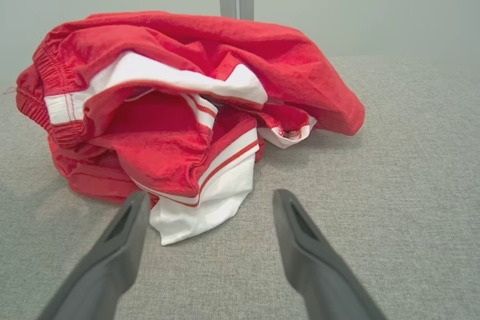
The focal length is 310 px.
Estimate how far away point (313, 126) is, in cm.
27.5
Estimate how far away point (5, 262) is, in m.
0.247
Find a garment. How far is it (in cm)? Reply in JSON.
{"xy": [159, 92], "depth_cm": 22.5}
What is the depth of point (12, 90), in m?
0.494
